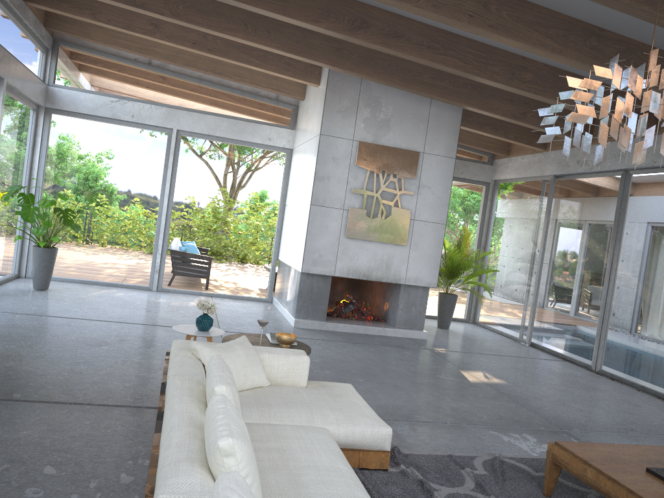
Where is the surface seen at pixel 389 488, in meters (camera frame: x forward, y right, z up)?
(3.30, 0.33, -1.37)

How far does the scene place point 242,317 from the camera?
8.17 metres

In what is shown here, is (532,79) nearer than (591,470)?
No

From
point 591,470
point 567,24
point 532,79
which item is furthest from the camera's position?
point 532,79

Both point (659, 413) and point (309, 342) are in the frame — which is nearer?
point (659, 413)

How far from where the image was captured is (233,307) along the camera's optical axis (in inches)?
351

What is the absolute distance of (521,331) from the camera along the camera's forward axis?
9.41m

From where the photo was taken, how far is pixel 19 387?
13.6 ft

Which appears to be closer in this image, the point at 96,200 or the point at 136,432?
the point at 136,432

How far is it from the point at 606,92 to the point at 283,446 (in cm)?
601

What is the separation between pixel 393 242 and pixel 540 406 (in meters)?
3.28

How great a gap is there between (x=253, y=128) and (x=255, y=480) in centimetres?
818

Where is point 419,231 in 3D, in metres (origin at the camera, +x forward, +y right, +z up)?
(8.31, 1.27, 0.25)

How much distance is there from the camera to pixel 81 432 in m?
3.50

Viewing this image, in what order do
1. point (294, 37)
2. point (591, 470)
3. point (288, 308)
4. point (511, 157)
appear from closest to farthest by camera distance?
point (591, 470) < point (294, 37) < point (288, 308) < point (511, 157)

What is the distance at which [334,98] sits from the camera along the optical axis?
7869 millimetres

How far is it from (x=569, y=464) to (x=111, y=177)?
26.5 ft

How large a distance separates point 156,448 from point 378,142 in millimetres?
6247

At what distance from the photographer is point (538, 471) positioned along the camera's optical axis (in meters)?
3.88

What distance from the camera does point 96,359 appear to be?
5092 millimetres

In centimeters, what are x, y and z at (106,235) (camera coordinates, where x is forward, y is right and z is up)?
(931, -365, 22)

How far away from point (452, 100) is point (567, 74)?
148 cm

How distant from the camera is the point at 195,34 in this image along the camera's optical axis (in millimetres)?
7822
